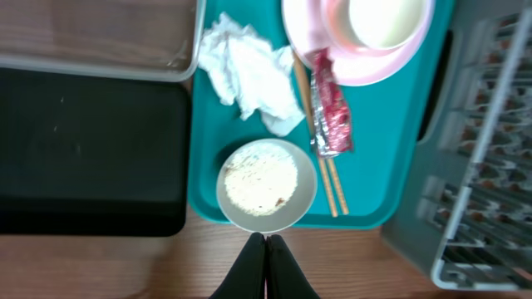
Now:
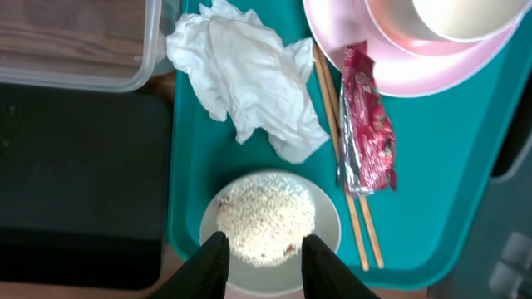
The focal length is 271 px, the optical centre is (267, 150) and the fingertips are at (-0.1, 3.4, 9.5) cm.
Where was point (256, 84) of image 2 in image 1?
[257, 77]
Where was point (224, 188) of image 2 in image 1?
[229, 156]
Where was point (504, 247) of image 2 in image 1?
[424, 187]
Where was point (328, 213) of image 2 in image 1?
[307, 174]
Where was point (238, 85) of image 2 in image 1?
[244, 78]
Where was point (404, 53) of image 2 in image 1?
[352, 56]
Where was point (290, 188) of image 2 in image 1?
[279, 155]
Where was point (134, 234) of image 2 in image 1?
[159, 199]
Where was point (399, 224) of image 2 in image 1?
[357, 180]
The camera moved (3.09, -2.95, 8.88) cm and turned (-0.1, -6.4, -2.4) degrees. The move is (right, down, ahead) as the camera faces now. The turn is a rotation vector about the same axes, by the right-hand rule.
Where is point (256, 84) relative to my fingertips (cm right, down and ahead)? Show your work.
Match in image 1: (257, 77)
Lens distortion: small
Corrected for the turn = (257, 77) rotated by (0.1, 6.4, 2.4) degrees = (290, 77)
Shift in x = 290 - 256 = 34 px
Pixels from centre = 290 - 267 = 23 px
Depth = (focal length * move right - pixels from centre * move ahead) / shift = (271 * 3.09 - 23 * 8.88) / 34 = (837.39 - 204.24) / 34 = 633.15 / 34 = 18.6 cm
Right of the camera = (x - centre x) * depth / focal length = (256 - 267) * 18.6 / 271 = -0.8 cm
Down from the camera = (y - centre y) * depth / focal length = (84 - 150) * 18.6 / 271 = -4.5 cm
Offset = (right, down, depth) - fingertips = (-0.8, -4.5, 18.6) - (-0.1, 3.4, 9.5) = (-0.7, -7.9, 9.1) cm
Would closing now pinch that exact spot? no
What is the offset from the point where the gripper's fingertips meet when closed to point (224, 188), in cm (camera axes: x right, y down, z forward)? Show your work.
Match in image 1: (229, 156)
Lens distortion: small
Corrected for the turn = (229, 156) rotated by (0.1, 6.4, 2.4) degrees = (259, 155)
Shift in x = 259 - 224 = 35 px
Pixels from centre = 259 - 267 = -8 px
Depth = (focal length * move right - pixels from centre * move ahead) / shift = (271 * 3.09 - (-8) * 8.88) / 35 = (837.39 - (-71.04)) / 35 = 908.43 / 35 = 26.0 cm
Right of the camera = (x - centre x) * depth / focal length = (224 - 267) * 26.0 / 271 = -4.1 cm
Down from the camera = (y - centre y) * depth / focal length = (188 - 150) * 26.0 / 271 = 3.6 cm
Offset = (right, down, depth) - fingertips = (-4.1, 3.6, 26.0) - (-0.1, 3.4, 9.5) = (-4.0, 0.2, 16.5) cm
Would closing now pinch that exact spot? no
